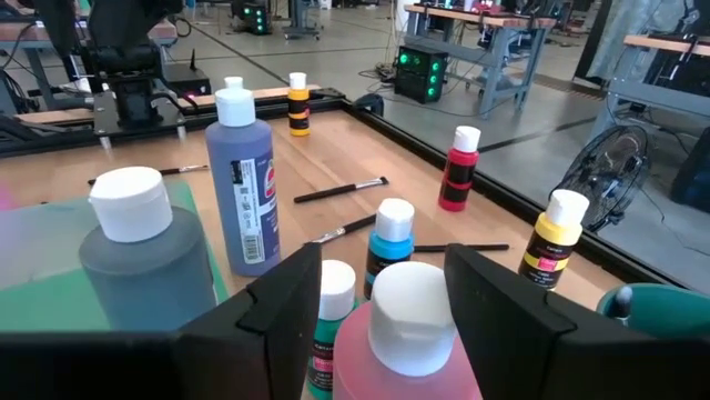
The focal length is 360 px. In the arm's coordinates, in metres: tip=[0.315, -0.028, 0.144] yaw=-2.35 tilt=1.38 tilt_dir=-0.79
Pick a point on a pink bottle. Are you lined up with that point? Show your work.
Pink bottle: pixel (401, 360)
Going straight down, the gripper lands at: (386, 274)
Error right in the picture: about 0.004 m
Error up in the picture: about -0.018 m
Picture right, in the arm's axes = (cos(yaw), sin(yaw)) = (cos(-2.35), sin(-2.35)) = (-0.703, -0.711)
Picture up, in the arm's axes = (-sin(yaw), cos(yaw)) = (0.711, -0.703)
Move = error right * picture right + error up * picture up = 0.004 * (-0.703, -0.711) + (-0.018) * (0.711, -0.703) = (-0.016, 0.010) m
Target = tip + move = (0.315, -0.028) + (-0.016, 0.010) = (0.299, -0.018) m
Distance to move = sqrt((-0.016)^2 + 0.010^2) = 0.019 m
Lined up (within 0.02 m)? 0.019 < 0.02, so yes
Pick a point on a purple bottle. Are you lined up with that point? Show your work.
Purple bottle: pixel (240, 149)
Going straight down, the gripper lands at: (386, 274)
Error right in the picture: about -0.092 m
Error up in the picture: about 0.157 m
Picture right, in the arm's axes = (cos(yaw), sin(yaw)) = (cos(-2.35), sin(-2.35)) = (-0.703, -0.711)
Picture up, in the arm's axes = (-sin(yaw), cos(yaw)) = (0.711, -0.703)
Move = error right * picture right + error up * picture up = -0.092 * (-0.703, -0.711) + 0.157 * (0.711, -0.703) = (0.176, -0.045) m
Target = tip + move = (0.315, -0.028) + (0.176, -0.045) = (0.491, -0.073) m
Distance to move = sqrt(0.176^2 + (-0.045)^2) = 0.182 m
Lined up (within 0.02 m)? 0.182 >= 0.02, so no
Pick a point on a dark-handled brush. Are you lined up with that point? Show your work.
Dark-handled brush: pixel (344, 189)
Going straight down, the gripper lands at: (386, 274)
Error right in the picture: about -0.018 m
Error up in the picture: about 0.315 m
Picture right, in the arm's axes = (cos(yaw), sin(yaw)) = (cos(-2.35), sin(-2.35)) = (-0.703, -0.711)
Picture up, in the arm's axes = (-sin(yaw), cos(yaw)) = (0.711, -0.703)
Move = error right * picture right + error up * picture up = -0.018 * (-0.703, -0.711) + 0.315 * (0.711, -0.703) = (0.237, -0.209) m
Target = tip + move = (0.315, -0.028) + (0.237, -0.209) = (0.552, -0.237) m
Distance to move = sqrt(0.237^2 + (-0.209)^2) = 0.316 m
Lined up (within 0.02 m)? 0.316 >= 0.02, so no
